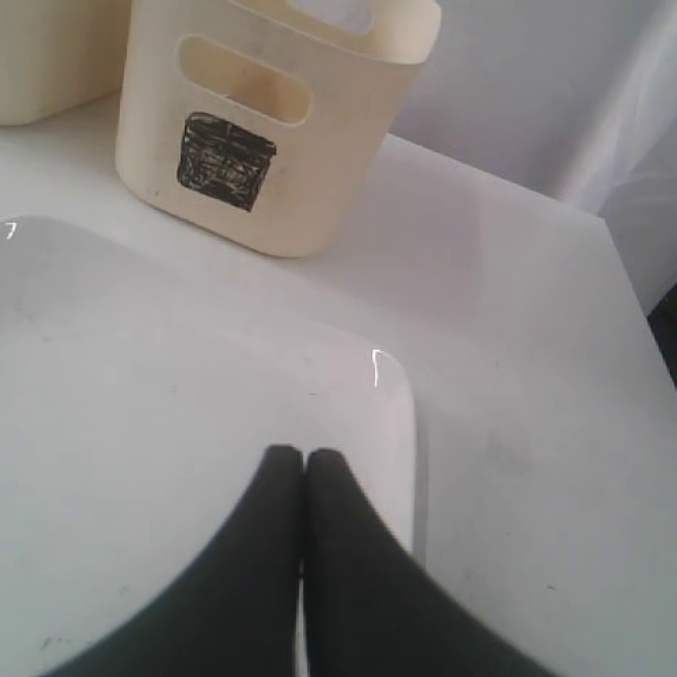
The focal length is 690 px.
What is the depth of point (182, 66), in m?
0.41
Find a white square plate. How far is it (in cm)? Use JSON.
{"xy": [69, 467], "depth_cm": 29.8}
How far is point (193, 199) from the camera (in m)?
0.45
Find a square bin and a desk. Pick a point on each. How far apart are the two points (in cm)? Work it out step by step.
Square bin: at (267, 212), depth ≈ 44.5 cm
Desk: at (519, 425), depth ≈ 42.1 cm
Offset in the image plane ≈ 20.3 cm
Depth offset = 44.5 − 42.1 = 2.4 cm
Total distance = √(offset in the image plane² + depth offset²) = √(20.3² + 2.4²) = 20.4 cm
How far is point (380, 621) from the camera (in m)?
0.07
